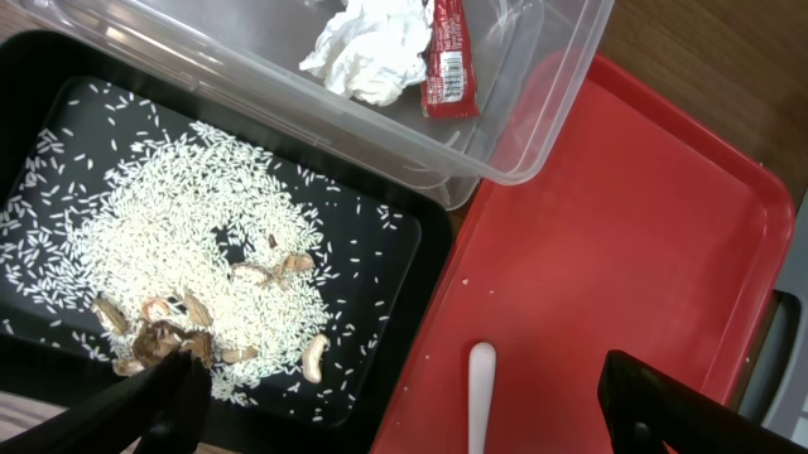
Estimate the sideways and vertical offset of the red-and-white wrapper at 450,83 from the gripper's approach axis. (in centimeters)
3.1 cm to the right, then 3.8 cm up
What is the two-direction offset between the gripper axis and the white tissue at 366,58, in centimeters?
2.4 cm to the left, then 5.5 cm up
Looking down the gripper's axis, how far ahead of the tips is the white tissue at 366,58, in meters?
0.210 m
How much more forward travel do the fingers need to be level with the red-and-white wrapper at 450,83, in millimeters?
224 mm
